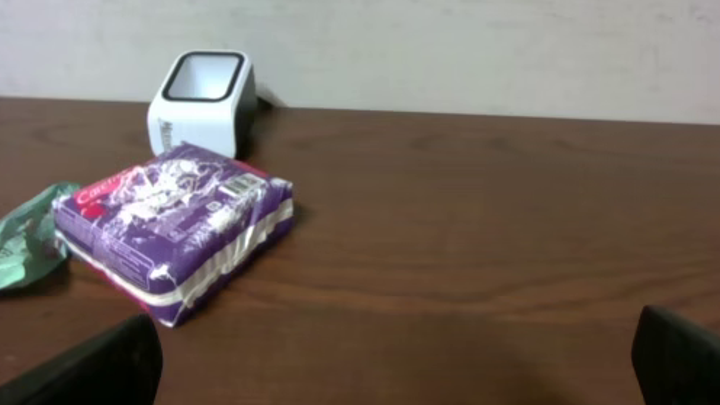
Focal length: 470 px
To drag the barcode at (240,185) away from the teal packet at (13,253), should I pull it leftward in the picture? -> No.
In a horizontally mirrored copy of this shot, the teal packet at (13,253) sits on which side of the barcode at (240,185), left or right? -> Right.
Reading the image from its top edge downward, does the barcode at (240,185) come after the teal packet at (13,253)? -> No.
